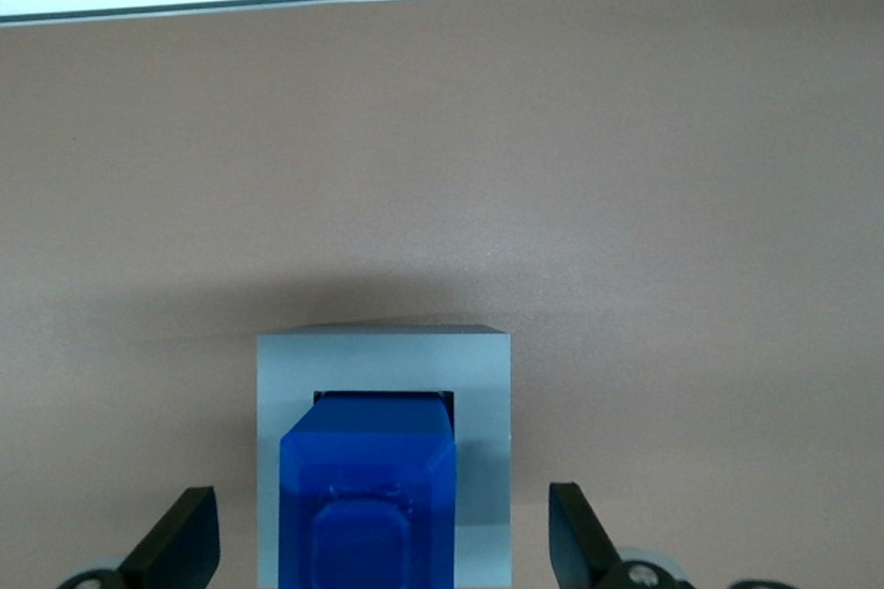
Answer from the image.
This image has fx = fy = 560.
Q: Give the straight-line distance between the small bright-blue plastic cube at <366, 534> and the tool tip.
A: 0.025 meters
